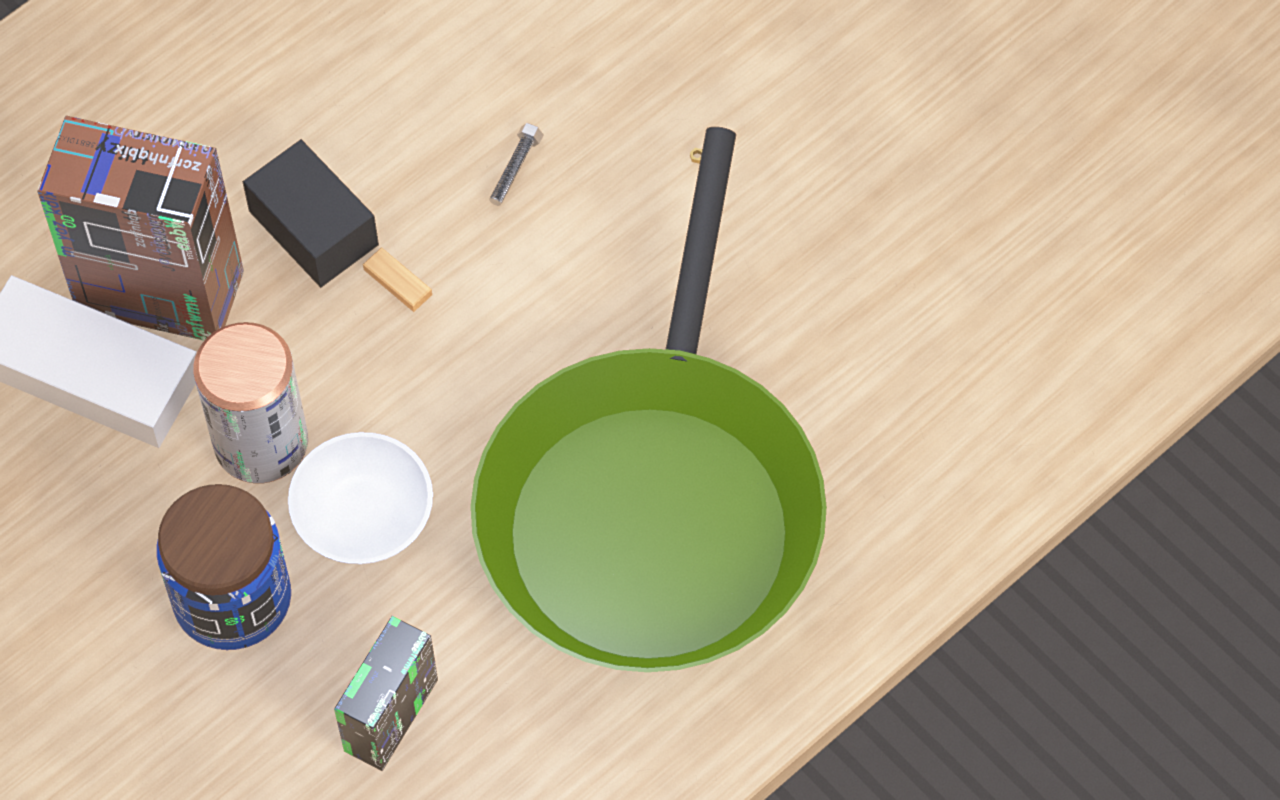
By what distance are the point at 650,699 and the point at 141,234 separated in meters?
0.461

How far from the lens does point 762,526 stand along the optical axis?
7.937 ft

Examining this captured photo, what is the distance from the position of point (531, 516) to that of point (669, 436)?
4.43 inches

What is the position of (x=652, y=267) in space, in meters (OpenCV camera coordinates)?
(0.009, -0.094, 2.514)

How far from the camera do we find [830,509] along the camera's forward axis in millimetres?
2429

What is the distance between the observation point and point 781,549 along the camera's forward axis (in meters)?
2.411

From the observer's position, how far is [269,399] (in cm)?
233.6

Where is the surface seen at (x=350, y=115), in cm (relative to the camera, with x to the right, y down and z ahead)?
(-21.0, -20.7, 257.1)

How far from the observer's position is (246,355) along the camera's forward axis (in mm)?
2348

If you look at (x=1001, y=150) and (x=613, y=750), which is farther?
(x=1001, y=150)

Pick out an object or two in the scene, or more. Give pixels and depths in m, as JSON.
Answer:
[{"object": "block", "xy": [397, 279], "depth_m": 2.499}, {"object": "pan", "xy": [652, 490], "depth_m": 2.432}]

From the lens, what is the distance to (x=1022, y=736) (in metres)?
3.299

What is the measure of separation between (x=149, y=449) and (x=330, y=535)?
0.146 metres

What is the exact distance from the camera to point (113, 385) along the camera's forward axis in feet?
7.994

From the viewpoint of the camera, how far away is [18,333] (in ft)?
8.054

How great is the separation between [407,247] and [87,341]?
0.238 metres

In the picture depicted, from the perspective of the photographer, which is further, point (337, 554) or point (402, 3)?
point (402, 3)
